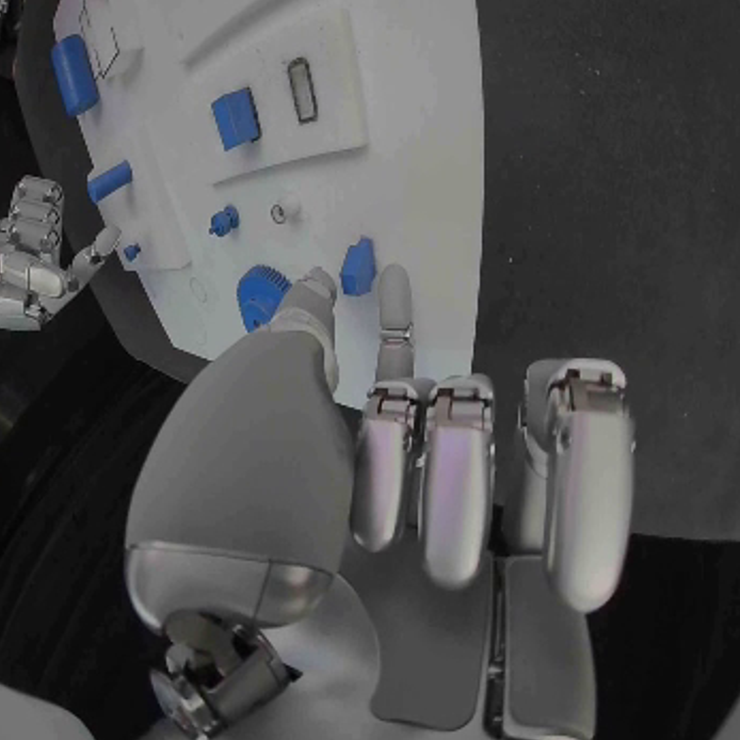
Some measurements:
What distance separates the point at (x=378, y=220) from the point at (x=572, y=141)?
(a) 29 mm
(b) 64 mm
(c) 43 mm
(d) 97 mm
(d) 97 mm
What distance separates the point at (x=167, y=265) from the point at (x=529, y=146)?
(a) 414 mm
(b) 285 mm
(b) 285 mm
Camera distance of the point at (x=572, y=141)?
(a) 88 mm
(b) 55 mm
(a) 88 mm
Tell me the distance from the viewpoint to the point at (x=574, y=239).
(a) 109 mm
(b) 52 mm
(a) 109 mm
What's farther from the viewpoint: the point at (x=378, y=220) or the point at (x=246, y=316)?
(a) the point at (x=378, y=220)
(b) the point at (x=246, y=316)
(b) the point at (x=246, y=316)
